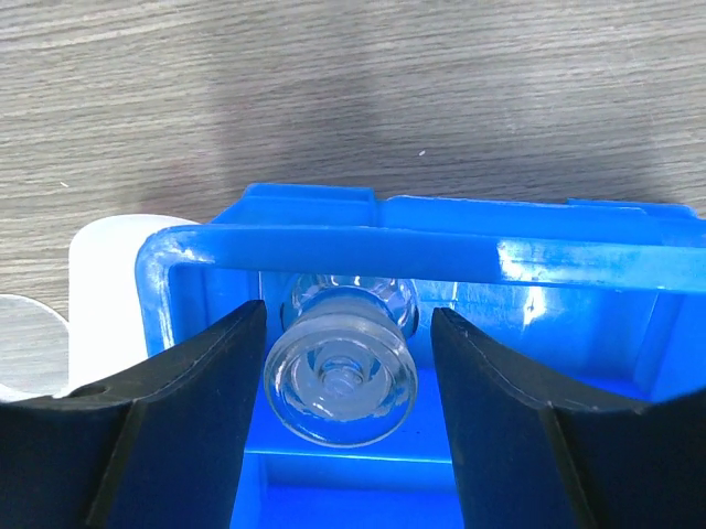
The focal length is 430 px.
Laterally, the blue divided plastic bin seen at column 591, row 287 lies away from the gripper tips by 6.2 cm right.
